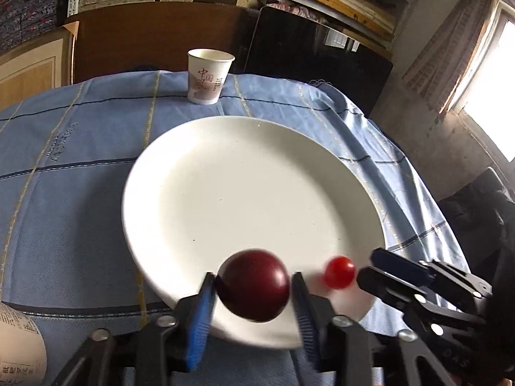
the dark red plum_width	0.037 m
camera depth of the dark red plum	0.104 m
the paper cup at (208, 76)–the tomato at (338, 272) distance	0.312 m
front-most of the large white plate, the tomato	the tomato
